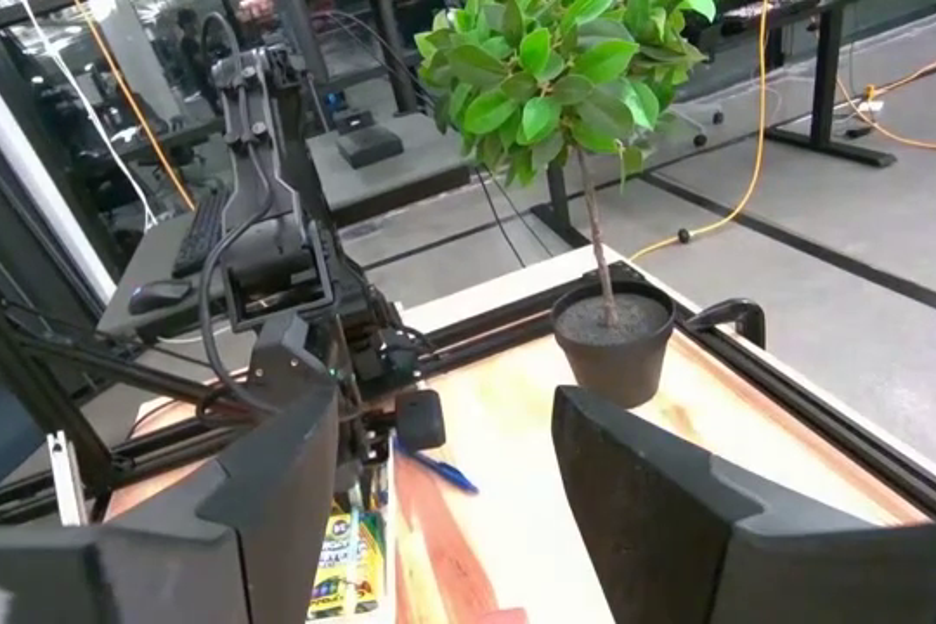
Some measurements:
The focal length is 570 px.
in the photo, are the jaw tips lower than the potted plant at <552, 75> Yes.
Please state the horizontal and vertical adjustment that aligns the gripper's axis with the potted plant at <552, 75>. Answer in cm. Move 9.2 cm right and 7.2 cm up.
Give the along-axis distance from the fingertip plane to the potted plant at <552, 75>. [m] 0.317 m forward.
